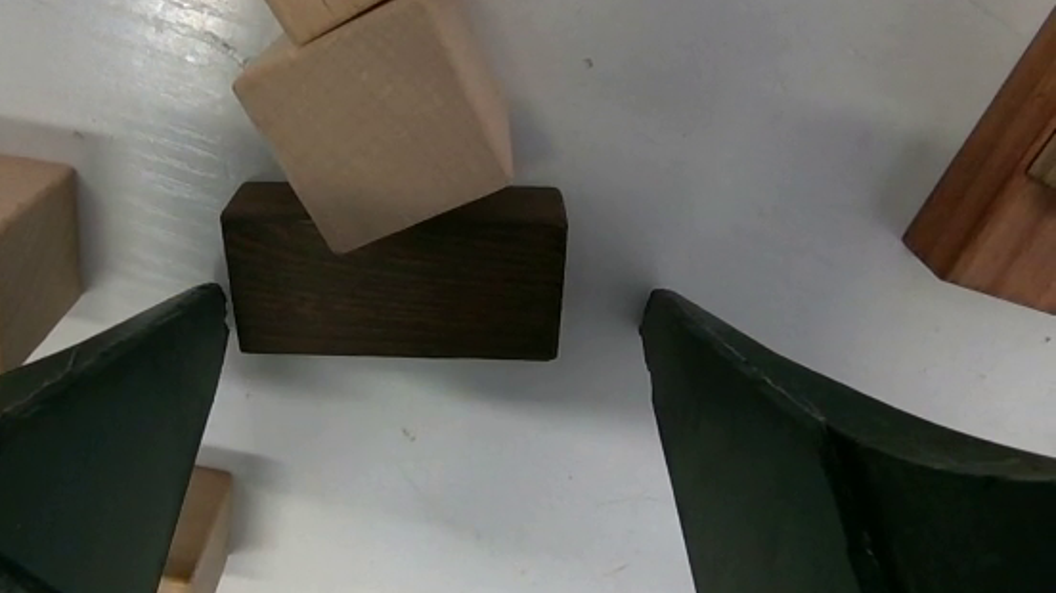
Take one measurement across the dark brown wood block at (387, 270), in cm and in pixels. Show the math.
True size ≈ 5.9 cm
Endpoints: (227, 268), (562, 274)
Apparent size = sqrt((562 - 227)^2 + (274 - 268)^2) = 335 px
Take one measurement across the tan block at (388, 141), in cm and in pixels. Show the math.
True size ≈ 3.0 cm
Endpoints: (341, 26), (422, 221)
Apparent size = sqrt((422 - 341)^2 + (221 - 26)^2) = 211 px
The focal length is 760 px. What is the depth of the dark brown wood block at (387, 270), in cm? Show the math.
Distance = focal length * true size / apparent size = 760 * 5.9 / 335 = 13.4 cm
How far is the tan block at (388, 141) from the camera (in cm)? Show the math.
Distance = focal length * true size / apparent size = 760 * 3.0 / 211 = 10.8 cm
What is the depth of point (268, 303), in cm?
13.5
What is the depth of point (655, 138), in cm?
13.4
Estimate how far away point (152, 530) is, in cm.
11.7
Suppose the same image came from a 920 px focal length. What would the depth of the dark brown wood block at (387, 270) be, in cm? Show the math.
Distance = focal length * true size / apparent size = 920 * 5.9 / 335 = 16.2 cm
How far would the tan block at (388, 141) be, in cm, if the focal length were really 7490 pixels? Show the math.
Distance = focal length * true size / apparent size = 7490 * 3.0 / 211 = 106.5 cm
